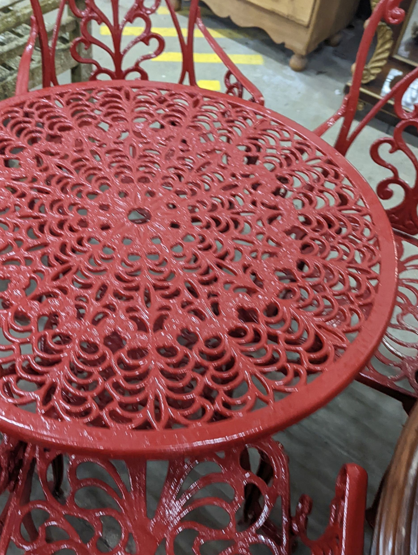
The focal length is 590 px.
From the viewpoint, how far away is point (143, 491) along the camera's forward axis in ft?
3.49

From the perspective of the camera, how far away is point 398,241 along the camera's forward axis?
5.11 ft

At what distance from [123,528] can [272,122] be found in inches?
37.5

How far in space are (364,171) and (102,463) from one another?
1.83 metres

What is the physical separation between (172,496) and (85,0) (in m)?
1.62

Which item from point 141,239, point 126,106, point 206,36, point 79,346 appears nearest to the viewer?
point 79,346

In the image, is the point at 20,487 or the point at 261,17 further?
the point at 261,17

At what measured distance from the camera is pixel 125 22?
164cm

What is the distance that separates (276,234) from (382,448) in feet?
2.70

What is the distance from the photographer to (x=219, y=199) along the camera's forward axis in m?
1.22

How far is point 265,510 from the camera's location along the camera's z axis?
1.01m

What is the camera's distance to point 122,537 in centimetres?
112

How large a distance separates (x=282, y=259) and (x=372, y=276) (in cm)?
16

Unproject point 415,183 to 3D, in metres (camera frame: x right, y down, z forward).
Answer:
(0.52, -0.24, 1.54)

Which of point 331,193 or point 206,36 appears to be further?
point 206,36

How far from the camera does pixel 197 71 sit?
2.89 metres

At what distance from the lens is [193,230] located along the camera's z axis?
114 centimetres

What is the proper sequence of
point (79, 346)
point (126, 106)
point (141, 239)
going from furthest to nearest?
point (126, 106) → point (141, 239) → point (79, 346)

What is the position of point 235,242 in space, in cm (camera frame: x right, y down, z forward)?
(5, -7, 116)

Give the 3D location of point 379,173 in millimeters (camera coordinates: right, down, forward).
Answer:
(693, -426, 2488)

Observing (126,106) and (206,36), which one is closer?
(126,106)

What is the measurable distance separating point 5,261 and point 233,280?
1.34 feet

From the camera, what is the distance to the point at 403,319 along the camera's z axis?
191 cm
